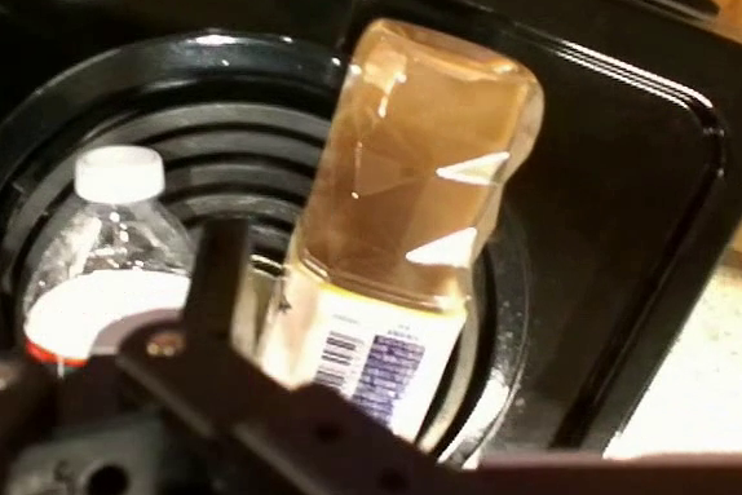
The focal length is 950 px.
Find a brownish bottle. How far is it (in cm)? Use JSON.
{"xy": [437, 116], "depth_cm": 29.8}
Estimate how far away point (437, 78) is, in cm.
29.9
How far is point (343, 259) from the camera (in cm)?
31.2
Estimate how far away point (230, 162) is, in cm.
35.9
